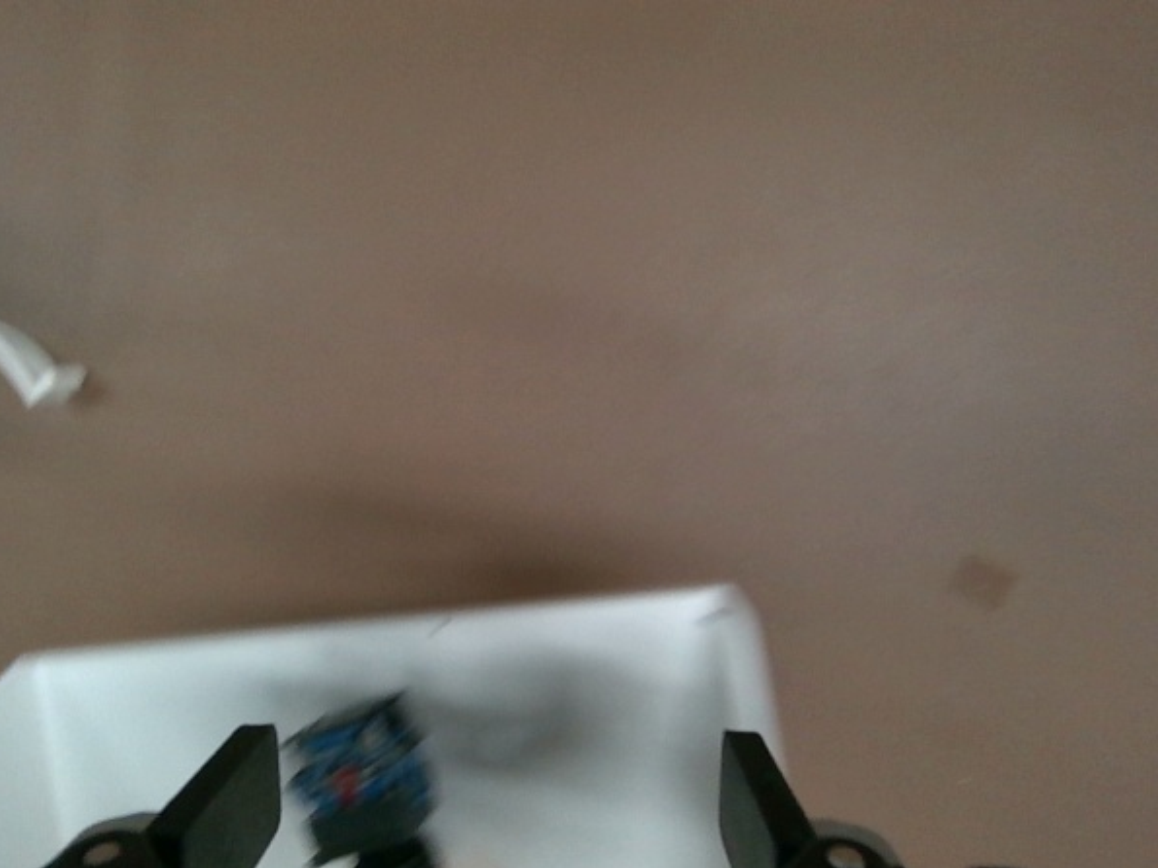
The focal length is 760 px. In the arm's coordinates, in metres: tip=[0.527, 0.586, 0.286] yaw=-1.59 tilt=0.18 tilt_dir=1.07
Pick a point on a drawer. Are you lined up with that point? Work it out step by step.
Drawer: at (571, 662)
Where the gripper would land: (568, 629)
Error right in the image ≈ 0.000 m
Error up in the image ≈ -0.012 m
Image right, in the arm's axes = (cos(yaw), sin(yaw)) = (cos(-1.59), sin(-1.59)) = (-0.019, -1.000)
Image up, in the arm's axes = (-sin(yaw), cos(yaw)) = (1.000, -0.019)
Move = error right × image right + error up × image up = 0.000 × (-0.019, -1.000) + (-0.012) × (1.000, -0.019) = (-0.012, 0.000) m
Target = tip + move = (0.527, 0.586) + (-0.012, 0.000) = (0.515, 0.586) m
Length of the move = √((-0.012)² + 0.000²) = 0.012 m
Lined up (within 0.02 m)? 0.012 < 0.02, so yes
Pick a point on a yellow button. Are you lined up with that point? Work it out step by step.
Yellow button: at (380, 808)
Where the gripper would land: (568, 629)
Error right in the image ≈ -0.059 m
Error up in the image ≈ -0.053 m
Image right, in the arm's axes = (cos(yaw), sin(yaw)) = (cos(-1.59), sin(-1.59)) = (-0.019, -1.000)
Image up, in the arm's axes = (-sin(yaw), cos(yaw)) = (1.000, -0.019)
Move = error right × image right + error up × image up = -0.059 × (-0.019, -1.000) + (-0.053) × (1.000, -0.019) = (-0.052, 0.060) m
Target = tip + move = (0.527, 0.586) + (-0.052, 0.060) = (0.475, 0.646) m
Length of the move = √((-0.052)² + 0.060²) = 0.079 m
Lined up (within 0.02 m)? 0.079 ≥ 0.02, so no
